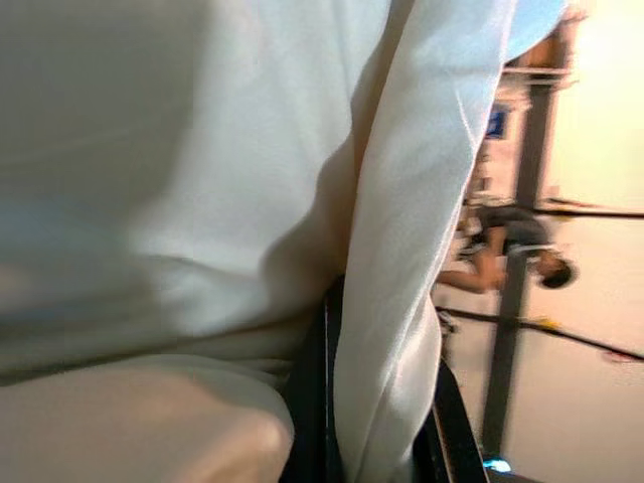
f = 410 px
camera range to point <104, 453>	0.098 m
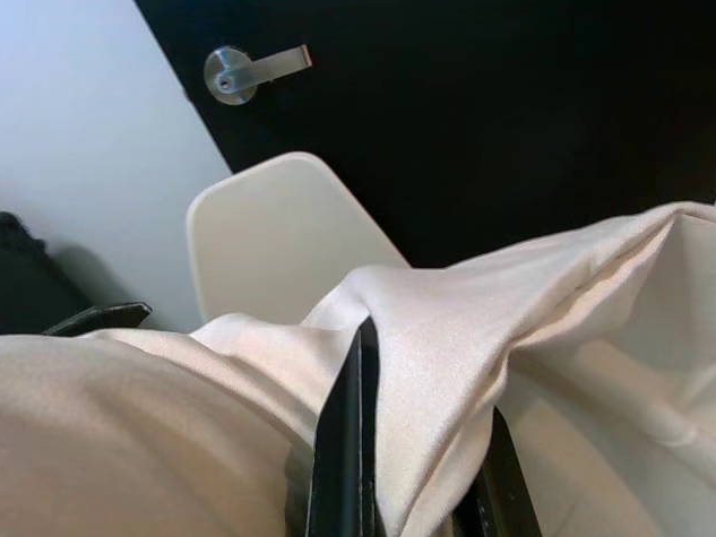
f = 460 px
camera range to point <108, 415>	0.082 m
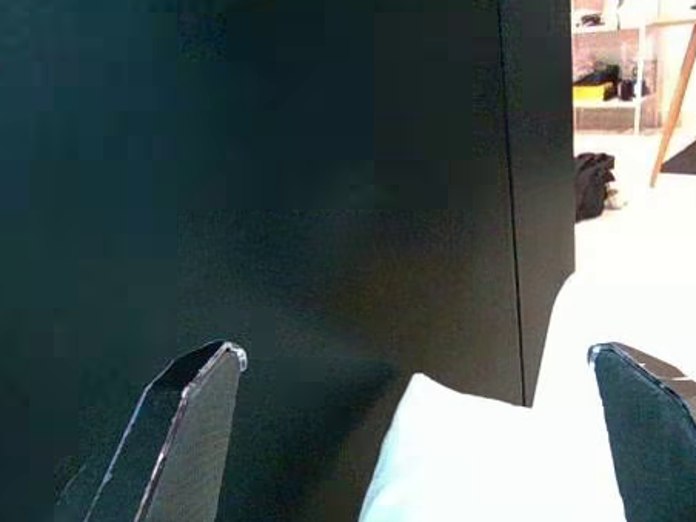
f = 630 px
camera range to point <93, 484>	0.072 m
